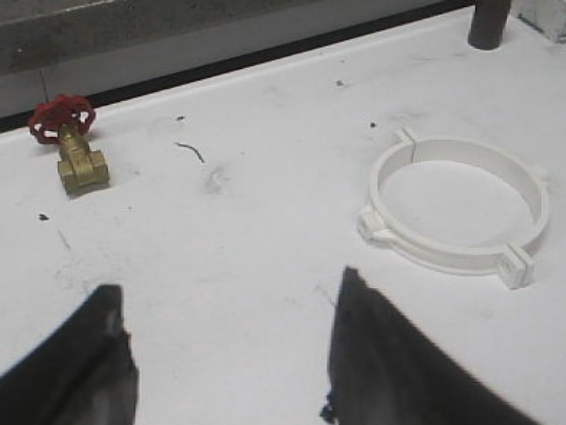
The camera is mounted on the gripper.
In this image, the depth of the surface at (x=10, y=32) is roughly 50.9 cm.
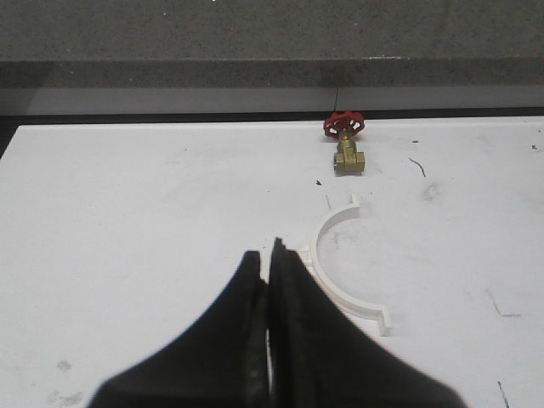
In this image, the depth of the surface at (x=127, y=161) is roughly 50.6 cm.
